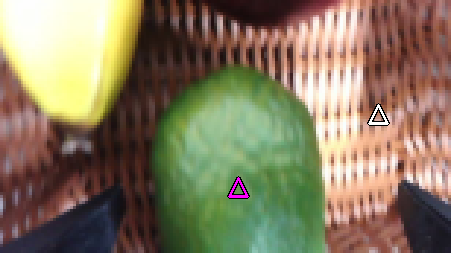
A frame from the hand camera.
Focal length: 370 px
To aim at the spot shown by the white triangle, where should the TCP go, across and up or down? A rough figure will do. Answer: 50 mm right; 11 mm up
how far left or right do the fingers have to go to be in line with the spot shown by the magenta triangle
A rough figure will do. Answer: 7 mm left
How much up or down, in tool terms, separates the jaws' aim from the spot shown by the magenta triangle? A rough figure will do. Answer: 15 mm up
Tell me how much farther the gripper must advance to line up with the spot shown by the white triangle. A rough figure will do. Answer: Approximately 44 mm
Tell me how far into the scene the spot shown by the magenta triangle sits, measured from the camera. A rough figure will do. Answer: Approximately 100 mm
